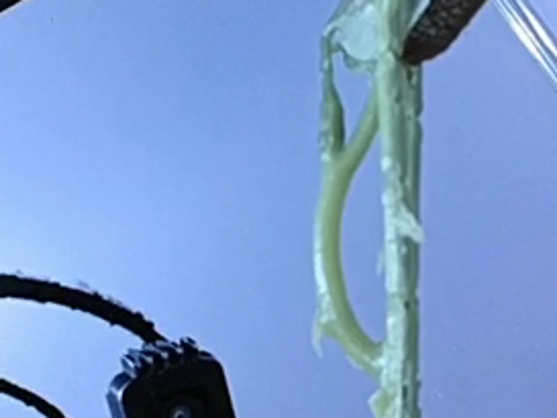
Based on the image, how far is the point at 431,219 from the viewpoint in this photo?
729 millimetres

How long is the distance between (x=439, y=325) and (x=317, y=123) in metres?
0.252

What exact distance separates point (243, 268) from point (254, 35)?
0.262 m

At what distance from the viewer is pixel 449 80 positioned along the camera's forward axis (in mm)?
775

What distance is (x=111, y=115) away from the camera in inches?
28.64

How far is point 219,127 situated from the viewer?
28.91 inches

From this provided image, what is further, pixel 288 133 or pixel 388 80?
pixel 288 133

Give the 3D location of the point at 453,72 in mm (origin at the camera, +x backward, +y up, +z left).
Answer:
(-778, 160, -202)

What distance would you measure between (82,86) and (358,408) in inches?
17.59

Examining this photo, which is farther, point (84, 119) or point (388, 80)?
point (84, 119)

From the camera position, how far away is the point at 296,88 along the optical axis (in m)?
0.753

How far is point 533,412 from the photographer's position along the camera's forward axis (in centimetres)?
68.7

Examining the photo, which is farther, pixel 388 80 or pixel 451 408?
pixel 451 408

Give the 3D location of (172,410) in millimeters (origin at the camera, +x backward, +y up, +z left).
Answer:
(-196, -58, 32)

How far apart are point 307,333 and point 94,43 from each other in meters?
0.391

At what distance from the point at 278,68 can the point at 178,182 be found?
16.9 cm

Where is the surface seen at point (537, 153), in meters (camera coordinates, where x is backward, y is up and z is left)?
(-0.767, 0.065, -0.301)

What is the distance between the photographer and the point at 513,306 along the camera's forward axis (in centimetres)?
71.5

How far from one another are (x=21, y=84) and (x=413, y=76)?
28.24 inches

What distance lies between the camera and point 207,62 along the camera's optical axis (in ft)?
2.466

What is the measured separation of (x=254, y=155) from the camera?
2.393 feet
